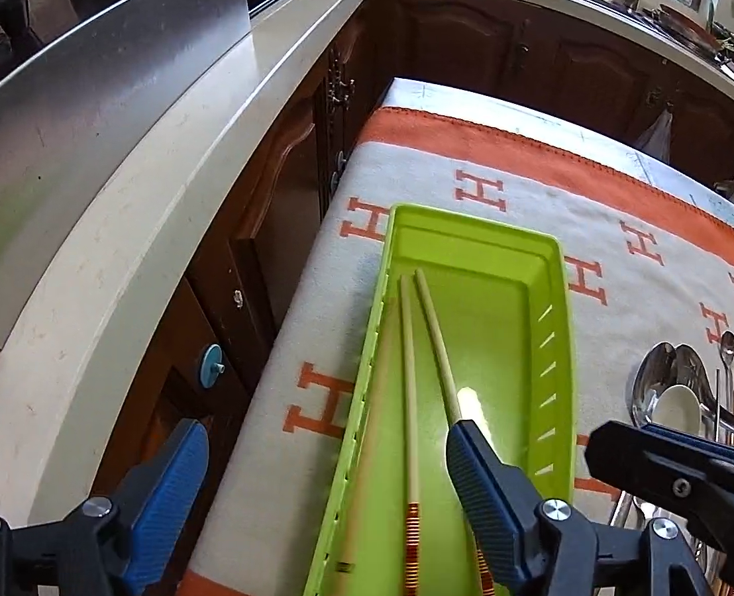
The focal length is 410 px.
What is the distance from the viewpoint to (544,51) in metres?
0.744

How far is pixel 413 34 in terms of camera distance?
78.6cm

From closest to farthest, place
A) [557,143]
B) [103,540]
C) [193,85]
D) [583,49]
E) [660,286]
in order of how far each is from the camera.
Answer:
[103,540]
[193,85]
[660,286]
[557,143]
[583,49]

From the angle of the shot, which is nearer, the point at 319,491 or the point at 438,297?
the point at 319,491

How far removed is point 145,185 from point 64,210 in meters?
0.046

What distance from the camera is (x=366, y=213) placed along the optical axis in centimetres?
31.7

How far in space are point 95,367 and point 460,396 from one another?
196 mm

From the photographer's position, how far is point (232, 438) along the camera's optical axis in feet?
1.249

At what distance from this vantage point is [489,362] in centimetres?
25.0

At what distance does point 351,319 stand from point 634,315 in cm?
23.2

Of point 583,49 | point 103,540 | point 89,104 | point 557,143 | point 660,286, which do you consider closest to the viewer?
point 103,540

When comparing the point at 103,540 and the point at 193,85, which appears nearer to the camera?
the point at 103,540

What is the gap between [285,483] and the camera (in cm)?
20.2

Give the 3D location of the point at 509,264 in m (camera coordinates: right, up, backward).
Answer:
(0.101, 0.024, -0.277)

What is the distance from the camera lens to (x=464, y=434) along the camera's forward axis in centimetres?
10.7

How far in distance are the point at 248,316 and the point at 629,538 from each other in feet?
1.171

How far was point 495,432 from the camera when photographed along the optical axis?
225mm

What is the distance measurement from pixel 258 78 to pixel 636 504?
1.288 feet

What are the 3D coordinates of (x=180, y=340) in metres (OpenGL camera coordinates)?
(-0.125, -0.028, -0.252)

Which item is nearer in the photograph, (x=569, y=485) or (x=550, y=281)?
(x=569, y=485)

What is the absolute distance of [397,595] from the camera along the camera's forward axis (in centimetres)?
17.0

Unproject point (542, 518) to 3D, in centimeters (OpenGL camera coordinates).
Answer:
(3.8, -4.5, -7.1)

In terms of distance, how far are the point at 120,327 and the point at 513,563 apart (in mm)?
166
